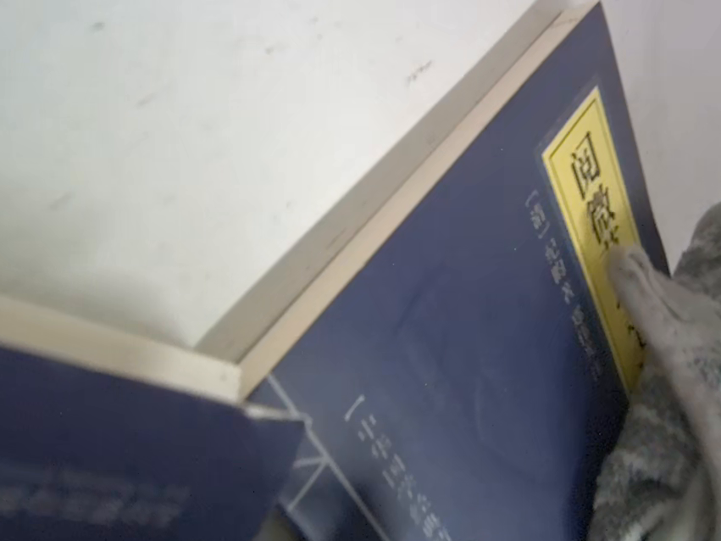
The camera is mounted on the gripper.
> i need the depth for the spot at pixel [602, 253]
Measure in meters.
Its depth is about 0.152 meters.
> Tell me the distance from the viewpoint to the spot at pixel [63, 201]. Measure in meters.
It's 0.073 meters away.
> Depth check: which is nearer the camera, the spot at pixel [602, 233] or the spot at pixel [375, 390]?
The spot at pixel [375, 390].
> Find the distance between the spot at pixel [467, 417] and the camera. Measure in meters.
Roughly 0.119 meters from the viewpoint.
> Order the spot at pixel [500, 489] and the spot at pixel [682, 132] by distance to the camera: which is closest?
Should be the spot at pixel [500, 489].
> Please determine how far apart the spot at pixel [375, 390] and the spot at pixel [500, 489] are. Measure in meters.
I get 0.047 meters.
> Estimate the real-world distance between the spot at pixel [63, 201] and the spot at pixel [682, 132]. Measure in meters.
Around 0.202 meters, point to point.
